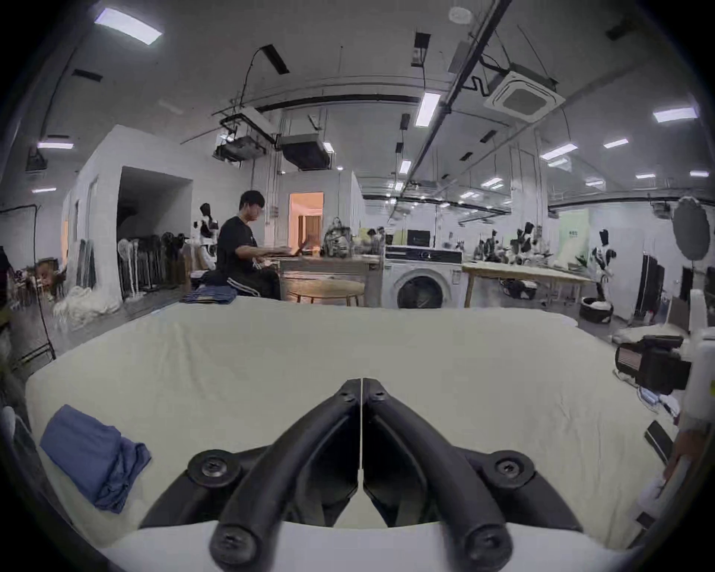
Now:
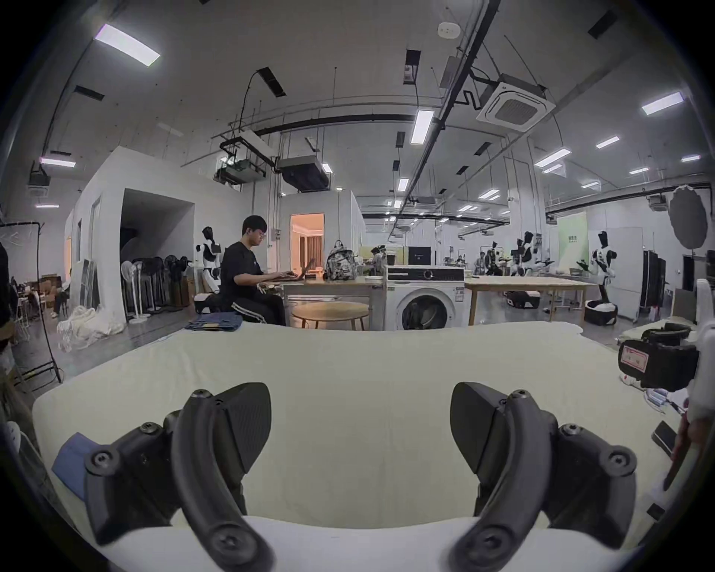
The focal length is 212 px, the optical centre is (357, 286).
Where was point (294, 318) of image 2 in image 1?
[290, 294]
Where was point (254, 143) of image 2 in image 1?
[256, 119]
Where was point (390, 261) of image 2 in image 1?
[388, 241]
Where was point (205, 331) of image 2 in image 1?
[199, 304]
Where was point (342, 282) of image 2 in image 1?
[339, 259]
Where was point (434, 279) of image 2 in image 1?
[431, 260]
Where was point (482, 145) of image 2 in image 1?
[488, 133]
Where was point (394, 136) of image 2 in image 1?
[398, 118]
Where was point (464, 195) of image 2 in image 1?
[466, 181]
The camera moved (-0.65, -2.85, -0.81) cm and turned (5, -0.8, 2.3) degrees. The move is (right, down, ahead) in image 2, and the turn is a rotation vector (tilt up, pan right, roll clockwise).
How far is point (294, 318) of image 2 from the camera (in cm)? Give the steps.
Same point in image 1: (290, 294)
Lens distortion: small
Corrected for the turn = (290, 294) rotated by (-5, 0.8, -2.3) degrees = (293, 315)
Shift in y = 315 - 318 = -3 px, too small to triangulate
Estimated depth ≈ 188.8 cm
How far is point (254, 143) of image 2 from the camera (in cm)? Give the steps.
Same point in image 1: (256, 119)
Lens distortion: too large to triangulate
Estimated depth ≈ 337.8 cm
